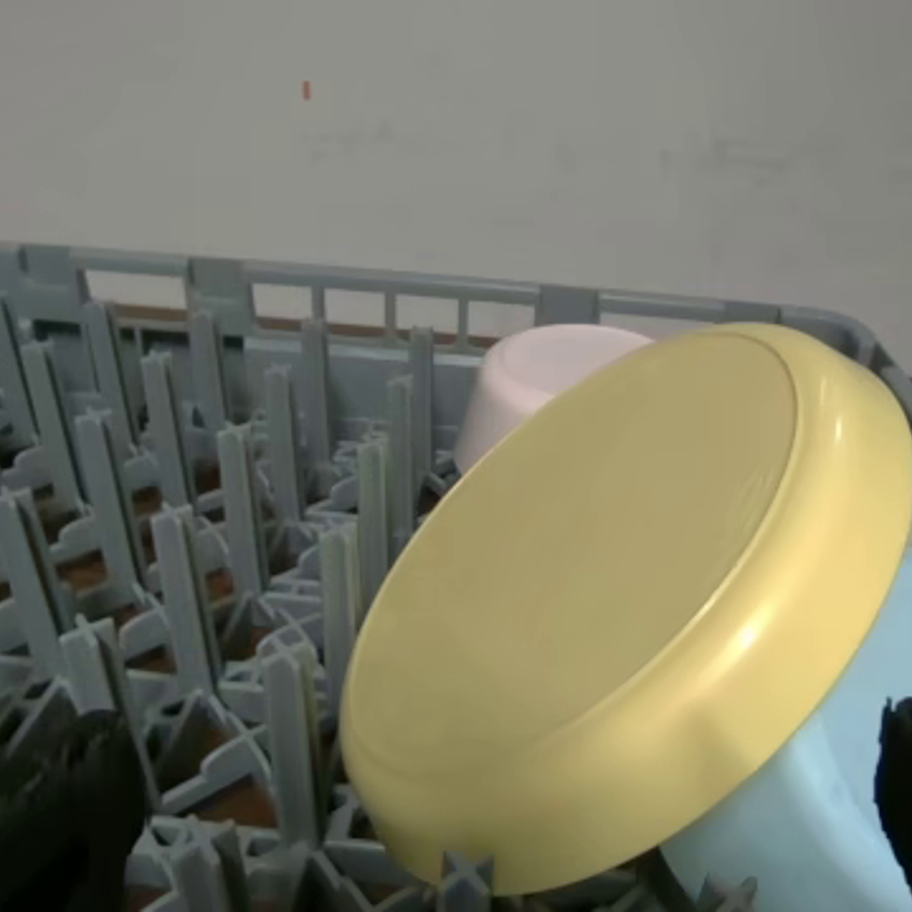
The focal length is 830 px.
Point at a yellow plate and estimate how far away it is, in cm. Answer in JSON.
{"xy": [637, 583], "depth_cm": 18.5}
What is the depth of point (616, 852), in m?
0.159
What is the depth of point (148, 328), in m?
0.448
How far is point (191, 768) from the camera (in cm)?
27.7
